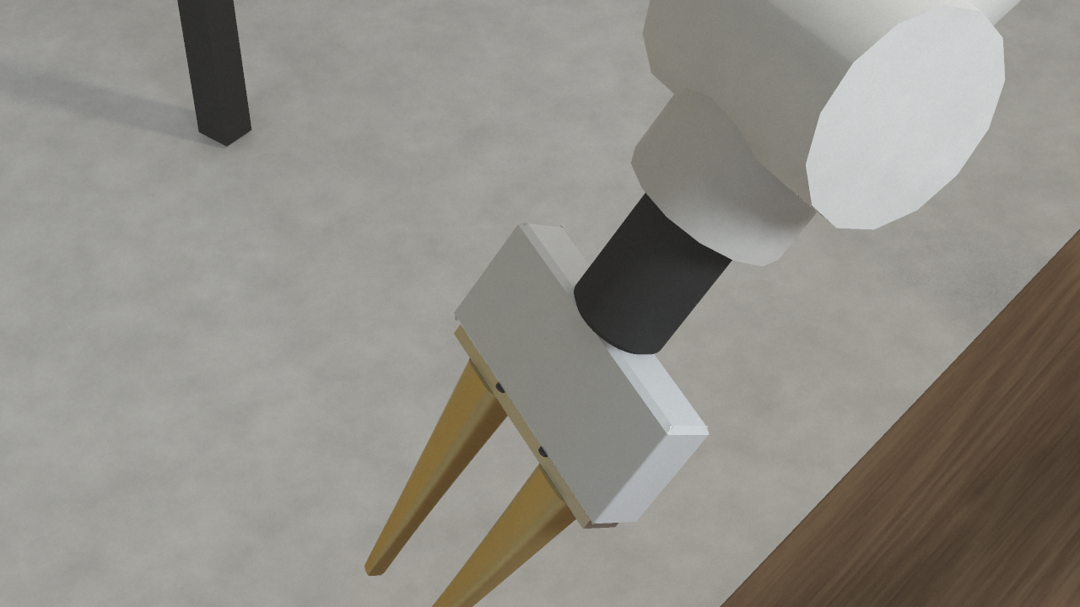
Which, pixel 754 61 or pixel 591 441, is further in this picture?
pixel 591 441

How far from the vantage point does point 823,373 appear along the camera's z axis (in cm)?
215.4

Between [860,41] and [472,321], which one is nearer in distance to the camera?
[860,41]

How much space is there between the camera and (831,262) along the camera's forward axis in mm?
2287

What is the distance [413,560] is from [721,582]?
293mm

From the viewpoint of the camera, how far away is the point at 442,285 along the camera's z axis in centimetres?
227.4

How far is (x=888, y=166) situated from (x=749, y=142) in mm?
48

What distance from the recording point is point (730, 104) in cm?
70.3

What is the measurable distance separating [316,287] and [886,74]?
5.387ft

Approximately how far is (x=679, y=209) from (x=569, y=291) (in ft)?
0.25

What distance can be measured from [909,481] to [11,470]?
45.88 inches

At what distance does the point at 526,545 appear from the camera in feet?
2.64

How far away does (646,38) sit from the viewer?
0.74m

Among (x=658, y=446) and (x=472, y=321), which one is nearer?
(x=658, y=446)

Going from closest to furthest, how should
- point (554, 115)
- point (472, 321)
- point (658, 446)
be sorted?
point (658, 446), point (472, 321), point (554, 115)

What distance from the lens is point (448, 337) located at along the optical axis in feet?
7.25

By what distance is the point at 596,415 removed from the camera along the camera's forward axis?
772 millimetres

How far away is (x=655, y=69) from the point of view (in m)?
0.74

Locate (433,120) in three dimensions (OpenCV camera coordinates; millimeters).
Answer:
(-129, -222, 2505)

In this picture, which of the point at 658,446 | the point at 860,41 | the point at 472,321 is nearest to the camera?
the point at 860,41

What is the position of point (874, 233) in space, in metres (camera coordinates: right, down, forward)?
(0.375, -0.078, 2.323)

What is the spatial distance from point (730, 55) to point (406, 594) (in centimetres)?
130.5

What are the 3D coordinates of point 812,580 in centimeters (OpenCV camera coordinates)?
(14.7, 15.0, 112.0)
